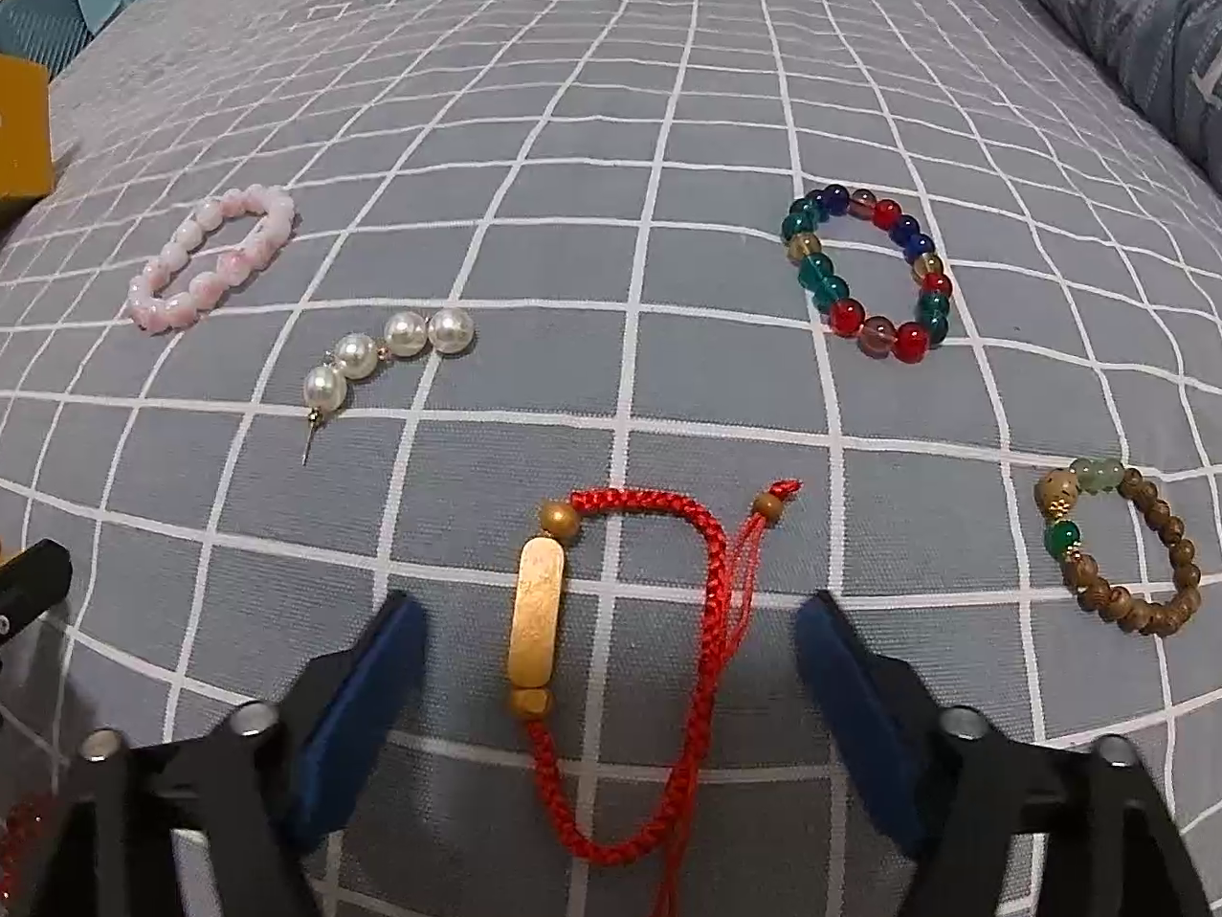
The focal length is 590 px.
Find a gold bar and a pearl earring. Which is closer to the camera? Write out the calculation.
Gold bar: pixel (544, 622), depth ≈ 10.8 cm
Pearl earring: pixel (382, 354), depth ≈ 14.4 cm
Comparison: 10.8 < 14.4
Closer: gold bar
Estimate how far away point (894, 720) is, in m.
0.072
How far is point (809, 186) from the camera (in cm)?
18.5
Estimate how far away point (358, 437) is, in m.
0.134
